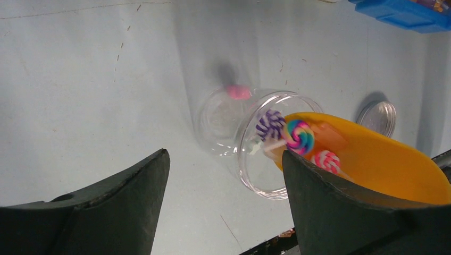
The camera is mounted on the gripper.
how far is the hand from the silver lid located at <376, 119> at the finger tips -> About 33.1 centimeters from the silver lid located at <376, 119>.
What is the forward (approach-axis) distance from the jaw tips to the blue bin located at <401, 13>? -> 19.0 centimeters from the fingertips.
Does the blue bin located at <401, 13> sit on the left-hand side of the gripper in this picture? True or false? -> false
